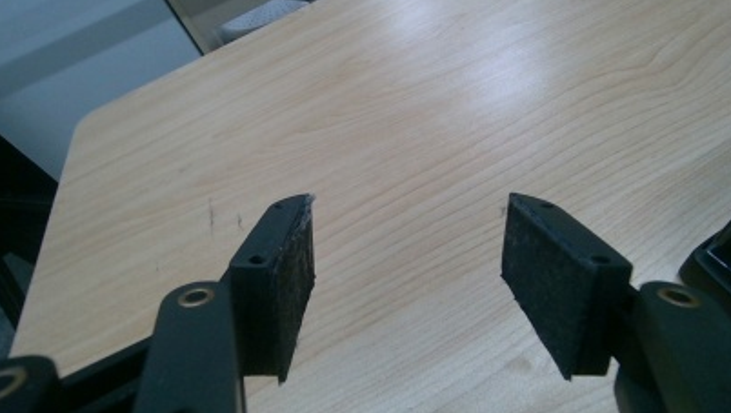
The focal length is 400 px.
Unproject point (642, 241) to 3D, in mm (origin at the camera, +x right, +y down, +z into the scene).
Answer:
(131, 16, 184)

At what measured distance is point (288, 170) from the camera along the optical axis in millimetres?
293

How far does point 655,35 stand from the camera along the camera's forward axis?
26.6cm

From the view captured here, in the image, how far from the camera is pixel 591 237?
7.9cm

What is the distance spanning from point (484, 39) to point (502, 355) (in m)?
0.257

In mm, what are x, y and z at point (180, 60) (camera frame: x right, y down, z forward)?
(-615, -486, 1307)

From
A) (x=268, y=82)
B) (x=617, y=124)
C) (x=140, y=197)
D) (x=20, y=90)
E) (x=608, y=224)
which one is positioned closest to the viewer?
(x=608, y=224)

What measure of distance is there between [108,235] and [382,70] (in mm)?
261

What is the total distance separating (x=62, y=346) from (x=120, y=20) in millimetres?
1247

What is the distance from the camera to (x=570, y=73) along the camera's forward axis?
0.880 feet

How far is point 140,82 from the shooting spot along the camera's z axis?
1298 millimetres

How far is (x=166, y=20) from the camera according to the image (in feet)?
4.002

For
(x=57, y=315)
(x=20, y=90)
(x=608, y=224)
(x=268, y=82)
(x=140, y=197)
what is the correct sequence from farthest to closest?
1. (x=20, y=90)
2. (x=268, y=82)
3. (x=140, y=197)
4. (x=57, y=315)
5. (x=608, y=224)

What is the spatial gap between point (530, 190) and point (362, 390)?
0.451ft

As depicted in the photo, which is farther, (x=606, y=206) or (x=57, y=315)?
(x=57, y=315)

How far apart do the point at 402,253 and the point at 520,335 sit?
0.073 meters

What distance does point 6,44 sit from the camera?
111.8 centimetres

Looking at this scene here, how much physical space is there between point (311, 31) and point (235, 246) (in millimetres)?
275

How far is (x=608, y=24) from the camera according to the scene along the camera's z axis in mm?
289

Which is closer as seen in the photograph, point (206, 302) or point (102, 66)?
point (206, 302)

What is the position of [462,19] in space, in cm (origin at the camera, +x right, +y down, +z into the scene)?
(8.8, -17.0, 35.4)

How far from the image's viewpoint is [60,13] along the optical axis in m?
1.114

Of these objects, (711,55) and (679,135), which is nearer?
(679,135)
